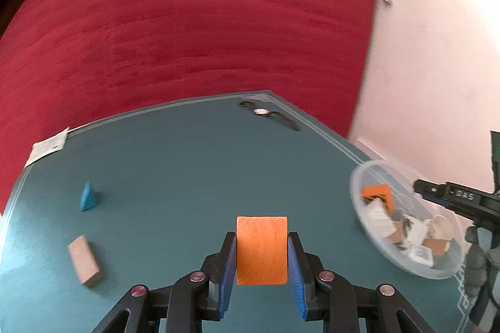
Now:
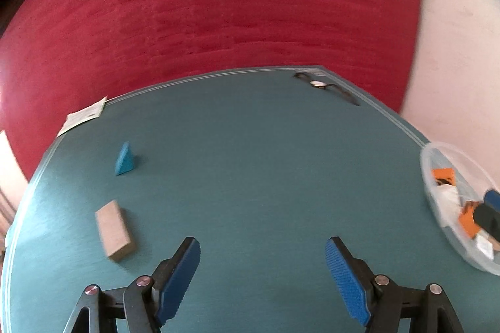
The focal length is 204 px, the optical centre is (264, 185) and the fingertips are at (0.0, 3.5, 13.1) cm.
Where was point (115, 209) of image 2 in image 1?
[84, 242]
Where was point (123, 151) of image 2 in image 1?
[86, 189]
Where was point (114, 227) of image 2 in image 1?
[85, 258]
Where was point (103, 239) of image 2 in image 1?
[77, 268]
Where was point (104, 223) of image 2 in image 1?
[76, 255]
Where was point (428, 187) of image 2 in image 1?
[356, 207]
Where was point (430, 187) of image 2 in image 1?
[358, 207]
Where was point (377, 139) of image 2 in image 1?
[313, 164]
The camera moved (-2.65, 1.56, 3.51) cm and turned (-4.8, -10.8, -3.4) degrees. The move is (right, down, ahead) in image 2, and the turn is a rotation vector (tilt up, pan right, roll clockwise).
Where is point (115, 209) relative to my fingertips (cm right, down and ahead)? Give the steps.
In image 1: (84, 242)
Lens distortion: too large to triangulate
Depth ≈ 15.6 cm
Right of the camera ≈ -14.2 cm
Down from the camera ≈ 2.3 cm
From the fingertips = (right, down, depth) - fingertips = (-14.2, 2.3, 15.6) - (0.0, 3.5, 13.1) = (-14.2, -1.2, 2.5) cm
Between the fingers? no
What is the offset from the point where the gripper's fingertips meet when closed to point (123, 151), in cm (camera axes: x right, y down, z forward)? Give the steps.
In image 1: (86, 189)
Lens distortion: too large to triangulate
Depth ≈ 20.3 cm
Right of the camera ≈ -17.2 cm
Down from the camera ≈ -4.2 cm
From the fingertips = (right, down, depth) - fingertips = (-17.2, -4.2, 20.3) - (0.0, 3.5, 13.1) = (-17.2, -7.7, 7.2) cm
Between the fingers? no
